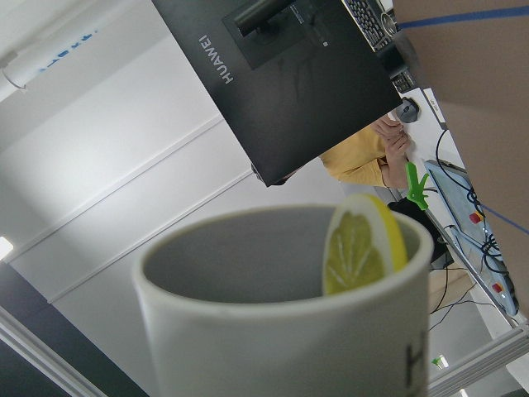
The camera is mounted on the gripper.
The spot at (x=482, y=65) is 0.0 cm above the tabletop.
